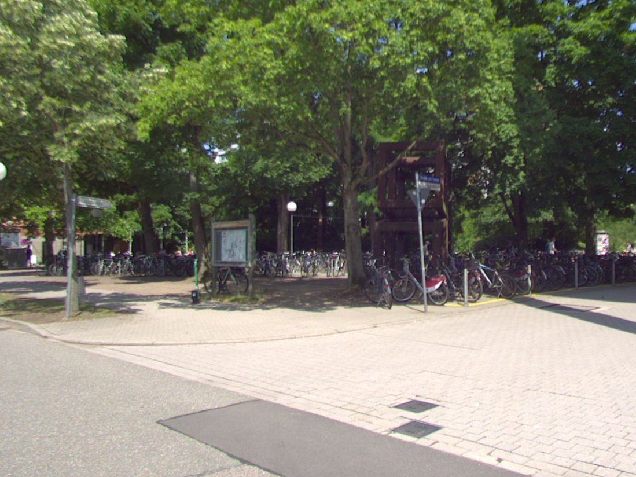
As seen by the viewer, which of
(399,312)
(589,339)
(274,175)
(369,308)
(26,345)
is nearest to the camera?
(589,339)

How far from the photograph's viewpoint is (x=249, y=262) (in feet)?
51.4

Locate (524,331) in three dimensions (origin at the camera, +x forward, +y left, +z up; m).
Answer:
(9.77, -3.61, -1.60)

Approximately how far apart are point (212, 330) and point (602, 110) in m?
13.7

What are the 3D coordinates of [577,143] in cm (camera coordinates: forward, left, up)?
(1685, -794, 282)

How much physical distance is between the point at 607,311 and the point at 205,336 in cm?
864

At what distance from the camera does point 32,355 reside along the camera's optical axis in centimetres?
967

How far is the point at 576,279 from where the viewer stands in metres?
17.8

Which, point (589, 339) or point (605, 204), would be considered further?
point (605, 204)

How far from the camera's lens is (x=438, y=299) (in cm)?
1310

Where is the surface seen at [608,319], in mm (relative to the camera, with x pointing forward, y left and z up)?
(11060, -5869, -1599)

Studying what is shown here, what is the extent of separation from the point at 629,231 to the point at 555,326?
4498cm

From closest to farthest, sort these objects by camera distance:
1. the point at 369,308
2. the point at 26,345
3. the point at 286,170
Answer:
the point at 26,345 < the point at 369,308 < the point at 286,170

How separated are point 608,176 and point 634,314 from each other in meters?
7.32

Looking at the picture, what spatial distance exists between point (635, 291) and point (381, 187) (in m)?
9.10

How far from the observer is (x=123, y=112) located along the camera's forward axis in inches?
575

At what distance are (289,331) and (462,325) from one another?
10.9ft

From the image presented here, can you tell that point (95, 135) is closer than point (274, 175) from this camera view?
Yes

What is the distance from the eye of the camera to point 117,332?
12101 millimetres

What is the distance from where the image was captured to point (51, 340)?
11349 mm

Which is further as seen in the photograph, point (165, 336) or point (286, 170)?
point (286, 170)

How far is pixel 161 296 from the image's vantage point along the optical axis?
20.5 meters

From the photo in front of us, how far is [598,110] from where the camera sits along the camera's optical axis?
17429mm
